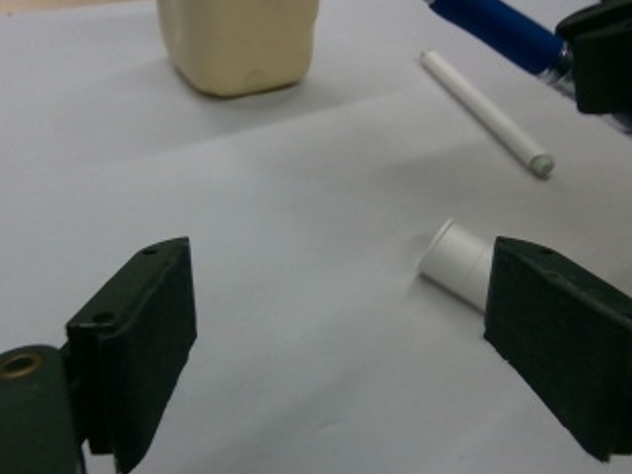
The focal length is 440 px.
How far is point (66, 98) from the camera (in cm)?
26.0
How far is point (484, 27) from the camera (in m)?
0.123
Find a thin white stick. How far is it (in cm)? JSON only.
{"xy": [486, 112], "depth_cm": 28.2}
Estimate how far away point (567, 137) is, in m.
0.289
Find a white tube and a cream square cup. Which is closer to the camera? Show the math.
White tube: pixel (456, 263), depth ≈ 17.2 cm
Cream square cup: pixel (236, 37), depth ≈ 24.4 cm
Depths: 17.2 < 24.4
Closer to the camera: white tube
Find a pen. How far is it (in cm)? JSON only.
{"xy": [502, 27], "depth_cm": 12.2}
